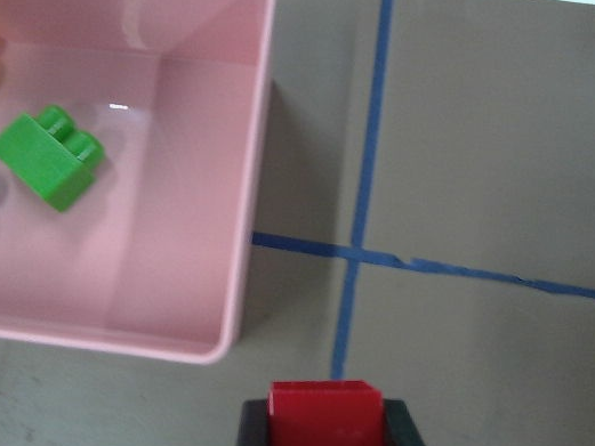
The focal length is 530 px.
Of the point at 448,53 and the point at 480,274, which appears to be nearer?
the point at 480,274

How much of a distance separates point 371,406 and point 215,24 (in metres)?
0.32

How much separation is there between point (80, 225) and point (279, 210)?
0.15m

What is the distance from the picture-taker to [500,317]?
0.38m

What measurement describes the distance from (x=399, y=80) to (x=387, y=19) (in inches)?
2.16

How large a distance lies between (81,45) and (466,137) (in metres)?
0.32

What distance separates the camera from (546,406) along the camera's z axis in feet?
1.21

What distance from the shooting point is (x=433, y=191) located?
408mm

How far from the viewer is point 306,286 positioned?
0.39 m

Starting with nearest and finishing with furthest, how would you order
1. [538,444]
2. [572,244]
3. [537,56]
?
[538,444], [572,244], [537,56]

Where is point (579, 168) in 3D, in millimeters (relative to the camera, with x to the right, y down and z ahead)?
(214, -42, 411)

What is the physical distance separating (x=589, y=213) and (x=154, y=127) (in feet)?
1.11

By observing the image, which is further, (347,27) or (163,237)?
(347,27)

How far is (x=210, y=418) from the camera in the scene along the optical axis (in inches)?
14.52

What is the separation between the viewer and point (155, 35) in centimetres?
40.8

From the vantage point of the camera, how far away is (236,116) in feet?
1.39

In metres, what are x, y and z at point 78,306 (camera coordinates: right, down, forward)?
(-0.163, 0.062, 0.388)

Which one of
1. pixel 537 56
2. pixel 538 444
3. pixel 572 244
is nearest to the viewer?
pixel 538 444

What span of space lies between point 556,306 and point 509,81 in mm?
179

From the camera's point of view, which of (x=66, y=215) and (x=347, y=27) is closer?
(x=66, y=215)

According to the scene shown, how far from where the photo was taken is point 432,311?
38.5 centimetres

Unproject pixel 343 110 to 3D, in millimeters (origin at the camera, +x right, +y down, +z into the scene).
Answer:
(36, -89, 425)

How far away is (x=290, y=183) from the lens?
411mm
